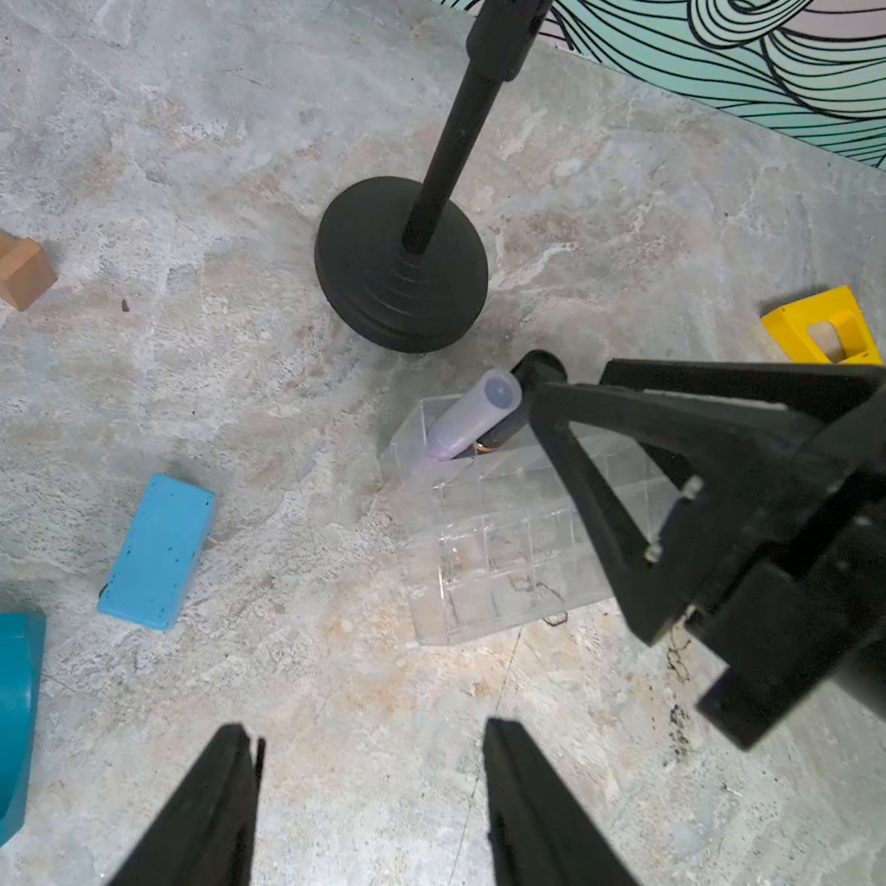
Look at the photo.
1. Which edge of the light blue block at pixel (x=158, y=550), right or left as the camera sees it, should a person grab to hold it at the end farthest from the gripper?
left
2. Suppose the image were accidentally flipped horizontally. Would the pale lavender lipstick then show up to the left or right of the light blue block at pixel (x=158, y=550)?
left
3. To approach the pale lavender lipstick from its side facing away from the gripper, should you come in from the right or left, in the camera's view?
right
